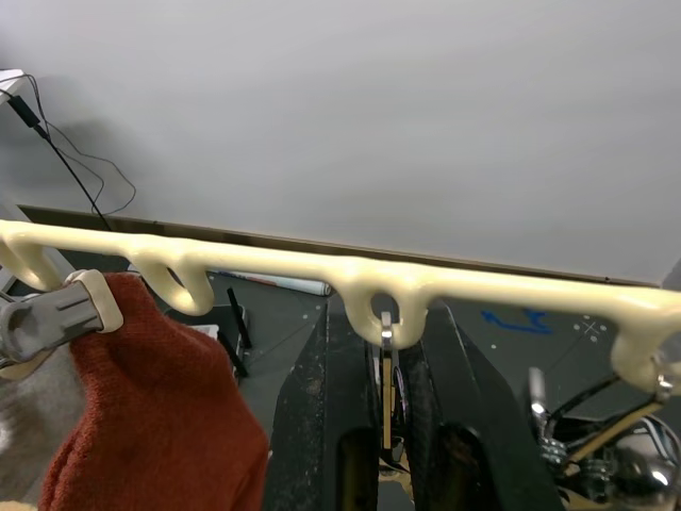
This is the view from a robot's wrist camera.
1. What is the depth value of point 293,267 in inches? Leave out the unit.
3.0
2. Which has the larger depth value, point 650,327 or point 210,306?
point 210,306
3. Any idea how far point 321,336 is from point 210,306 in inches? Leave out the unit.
1.1
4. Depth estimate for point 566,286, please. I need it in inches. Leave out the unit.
2.6
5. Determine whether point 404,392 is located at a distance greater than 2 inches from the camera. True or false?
true
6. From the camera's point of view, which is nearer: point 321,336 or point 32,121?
point 321,336
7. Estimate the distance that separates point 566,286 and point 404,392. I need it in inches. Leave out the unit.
1.2
